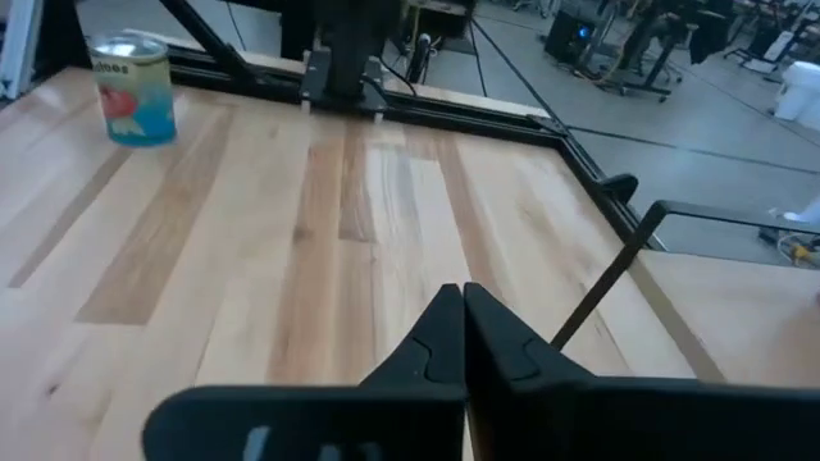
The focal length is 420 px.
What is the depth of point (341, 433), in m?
0.036
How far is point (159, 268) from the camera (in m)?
0.337
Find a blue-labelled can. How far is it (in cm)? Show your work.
Position in the image: (132, 88)
Opposite edges: (125, 32), (141, 146)
Apparent span = sqrt((141 - 125)**2 + (146 - 32)**2) = 115 px
Actual span ~ 11.8 cm
Depth = focal length * actual span / apparent span = 420 * 11.8 / 115 = 43.1 cm
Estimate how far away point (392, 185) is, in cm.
51.3
